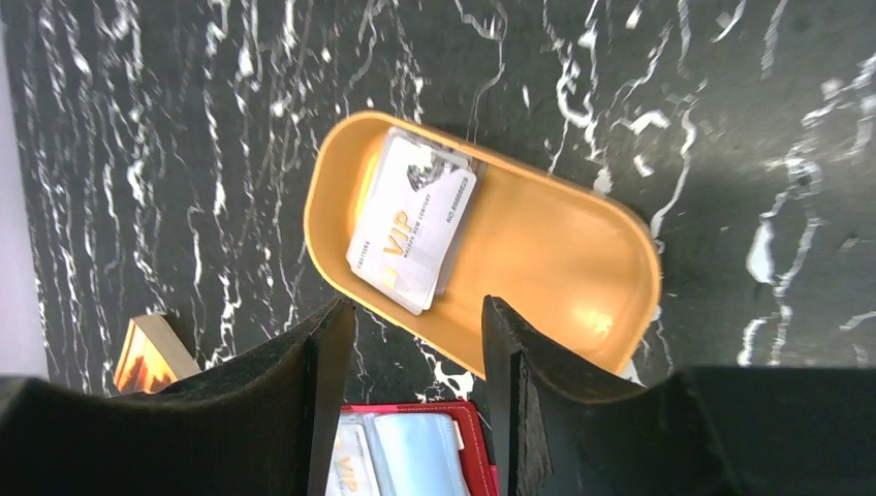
Which side would I find the red card holder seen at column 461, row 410 on relative to my fingers, left or right? Tell me briefly.
Answer: The red card holder lies to the gripper's right.
How far forward is the red card holder, measured from the fingertips along where the gripper points, in inches? Answer in a sentence.
Answer: Looking down the gripper's axis, the fingertips are behind the red card holder by 0.8 inches.
